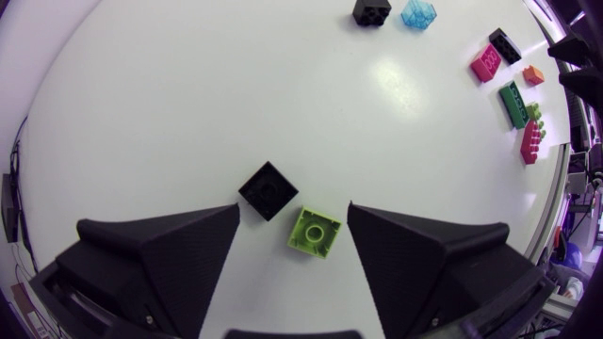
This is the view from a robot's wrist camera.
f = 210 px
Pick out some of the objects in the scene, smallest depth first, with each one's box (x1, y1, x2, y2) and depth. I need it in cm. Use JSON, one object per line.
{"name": "black toy block", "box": [239, 162, 298, 221], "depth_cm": 15.2}
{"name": "lime green toy block", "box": [288, 207, 341, 259], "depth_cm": 15.2}
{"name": "translucent blue toy block", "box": [401, 0, 437, 30], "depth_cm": 16.7}
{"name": "black toy block", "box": [352, 0, 391, 26], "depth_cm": 16.8}

